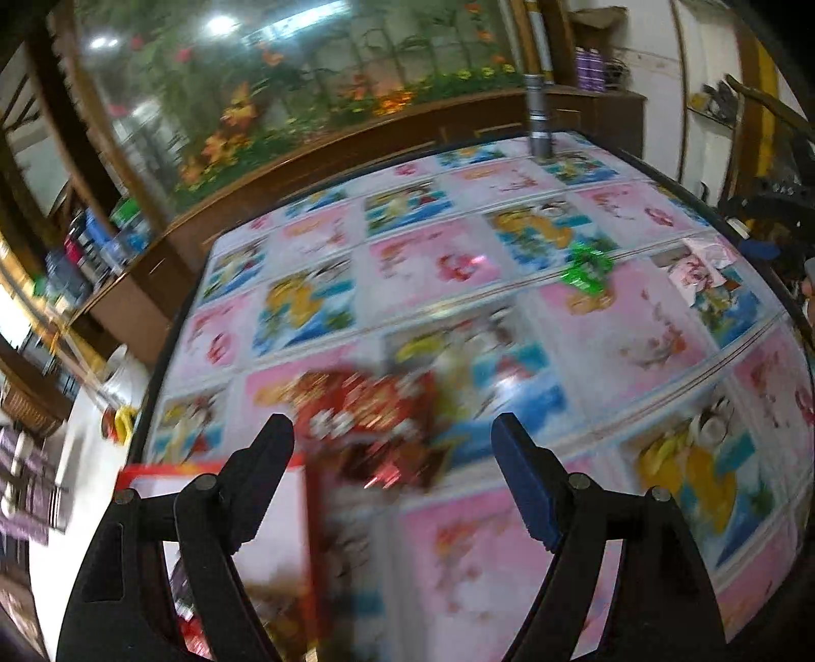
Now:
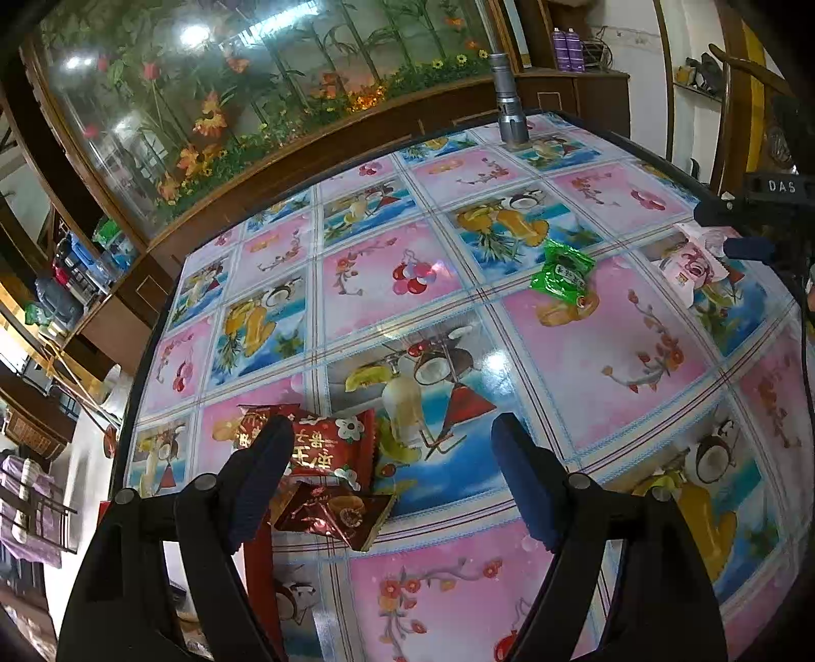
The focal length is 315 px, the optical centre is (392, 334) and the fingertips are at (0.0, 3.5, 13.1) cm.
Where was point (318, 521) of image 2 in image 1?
[375, 476]
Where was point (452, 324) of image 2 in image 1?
[494, 307]
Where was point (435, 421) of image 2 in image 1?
[483, 386]
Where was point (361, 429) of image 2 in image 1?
[421, 389]
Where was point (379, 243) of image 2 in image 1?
[422, 236]
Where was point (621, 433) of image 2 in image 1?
[637, 401]
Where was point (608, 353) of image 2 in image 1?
[624, 338]
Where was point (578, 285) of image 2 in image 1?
[600, 282]
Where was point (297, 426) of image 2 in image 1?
[354, 390]
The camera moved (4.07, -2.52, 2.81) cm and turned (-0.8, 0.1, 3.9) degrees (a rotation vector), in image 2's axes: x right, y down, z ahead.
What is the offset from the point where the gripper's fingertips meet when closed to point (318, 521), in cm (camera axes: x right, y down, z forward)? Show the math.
Same point in image 1: (375, 476)
Lens distortion: too large to triangulate
Estimated depth ≈ 15.0 cm
Right of the camera ≈ -4.2 cm
Down from the camera ≈ 10.5 cm
From the fingertips = (right, down, depth) - fingertips = (-4.2, 10.5, 15.0) - (0.0, 3.5, 13.1) = (-4.2, 7.0, 1.9) cm
Is that point where the fingertips would close? no
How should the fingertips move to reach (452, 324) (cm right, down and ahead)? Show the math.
Same point in image 1: (494, 307)
Lens distortion: too large to triangulate
Estimated depth ≈ 23.1 cm
Right of the camera = (x - centre x) × depth / focal length = (452 - 392) × 23.1 / 315 = 4.4 cm
Down from the camera = (y - centre y) × depth / focal length = (324 - 334) × 23.1 / 315 = -0.7 cm
From the fingertips = (right, down, depth) - fingertips = (4.4, -0.7, 23.1) - (0.0, 3.5, 13.1) = (4.4, -4.2, 10.0) cm
Is that point where the fingertips would close? no
